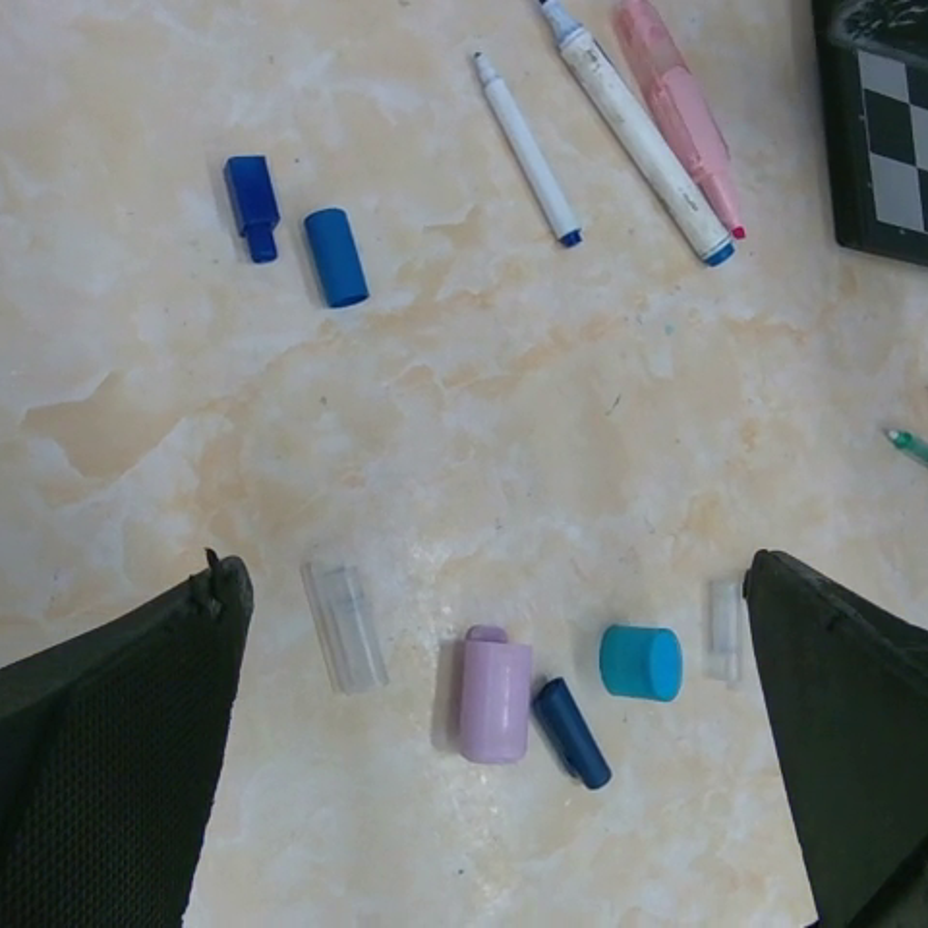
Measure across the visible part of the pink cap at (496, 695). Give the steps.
Real span ≈ 2.4 cm
Opposite edges: (460, 693), (530, 697)
Span in pixels = sqrt((530 - 460)^2 + (697 - 693)^2) = 70 px
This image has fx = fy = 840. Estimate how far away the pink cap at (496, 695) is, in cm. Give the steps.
Depth = focal length * real span / span in pixels = 840 * 2.4 / 70 = 28.8 cm
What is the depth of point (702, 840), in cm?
32.9
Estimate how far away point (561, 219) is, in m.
0.334
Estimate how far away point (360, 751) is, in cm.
27.2
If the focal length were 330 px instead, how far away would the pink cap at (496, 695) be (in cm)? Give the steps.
Depth = focal length * real span / span in pixels = 330 * 2.4 / 70 = 11.3 cm
